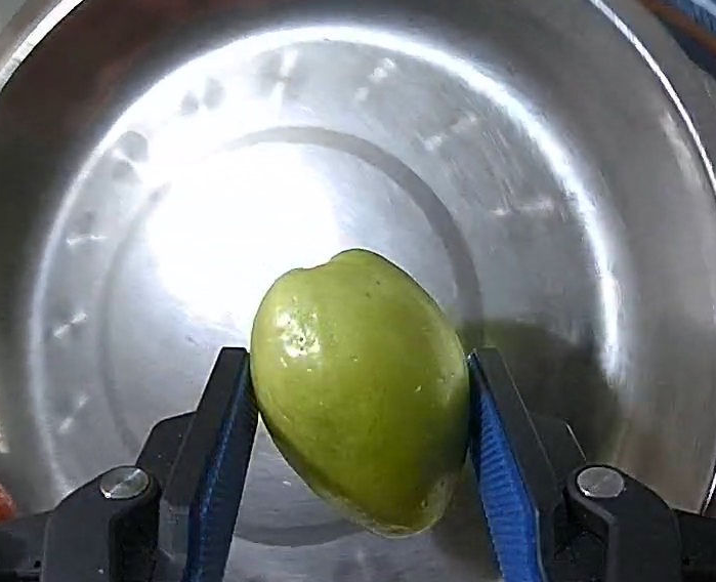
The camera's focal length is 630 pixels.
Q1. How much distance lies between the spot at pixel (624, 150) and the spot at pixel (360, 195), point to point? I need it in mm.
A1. It comes to 68 mm.

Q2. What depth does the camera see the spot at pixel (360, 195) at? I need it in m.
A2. 0.162 m, roughly.

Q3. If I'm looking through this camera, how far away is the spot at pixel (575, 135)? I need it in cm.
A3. Depth: 13.9 cm.

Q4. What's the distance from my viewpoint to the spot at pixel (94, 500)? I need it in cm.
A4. Estimated at 7.5 cm.

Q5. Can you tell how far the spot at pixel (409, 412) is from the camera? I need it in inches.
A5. The camera is 4.0 in from the spot at pixel (409, 412).

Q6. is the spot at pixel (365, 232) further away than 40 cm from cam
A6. no

